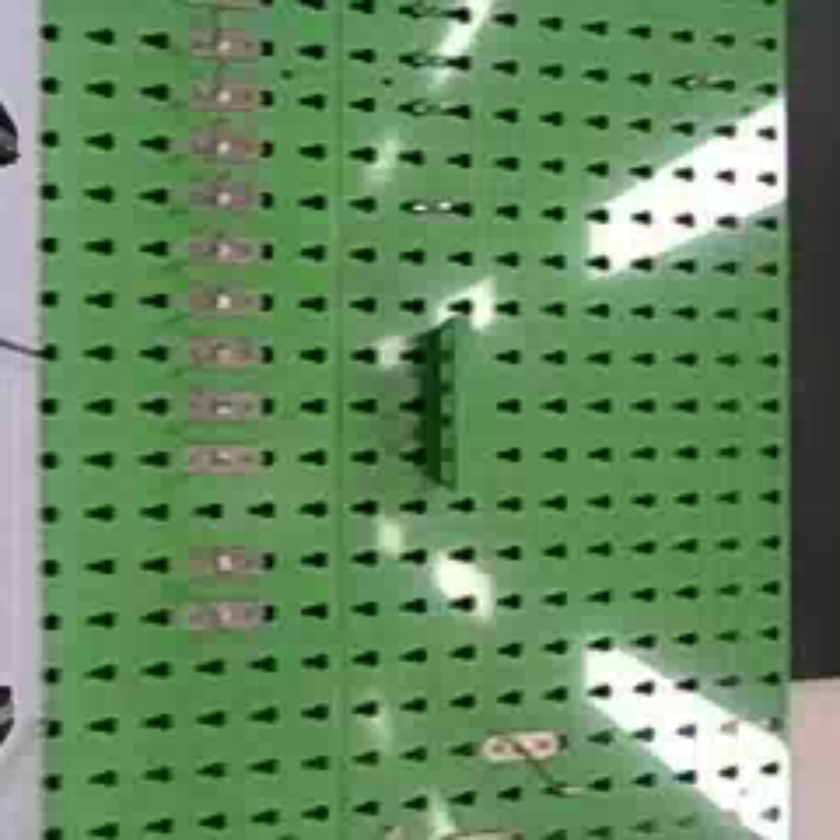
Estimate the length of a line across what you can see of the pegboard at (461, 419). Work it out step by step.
Physical size ≈ 76.3 cm
Edges: (43, 419), (785, 419)
Size in pixels = 785 − 43 = 742 px
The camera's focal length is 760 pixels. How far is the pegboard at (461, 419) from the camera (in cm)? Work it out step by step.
Depth = focal length × physical size ÷ size in pixels = 760 × 76.3 ÷ 742 = 78.2 cm
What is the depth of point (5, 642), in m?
0.591
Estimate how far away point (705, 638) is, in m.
0.805
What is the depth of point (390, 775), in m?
0.748
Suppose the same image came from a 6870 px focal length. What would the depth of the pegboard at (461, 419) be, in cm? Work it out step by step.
Depth = focal length × physical size ÷ size in pixels = 6870 × 76.3 ÷ 742 = 706.4 cm
